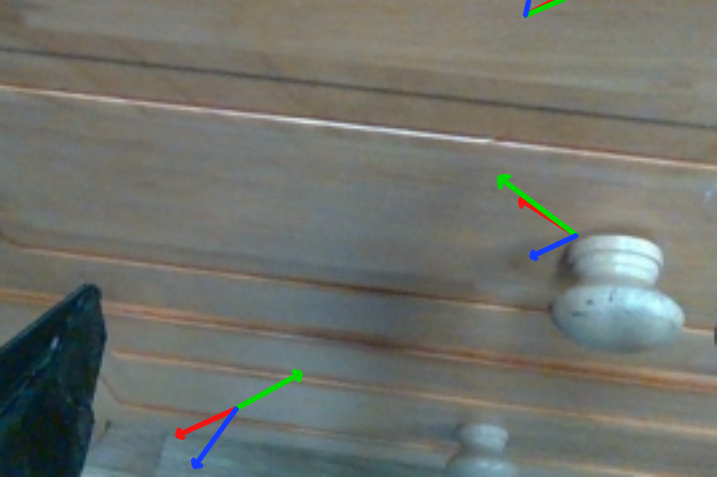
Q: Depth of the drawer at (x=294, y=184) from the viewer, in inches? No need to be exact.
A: Approx. 6 inches.
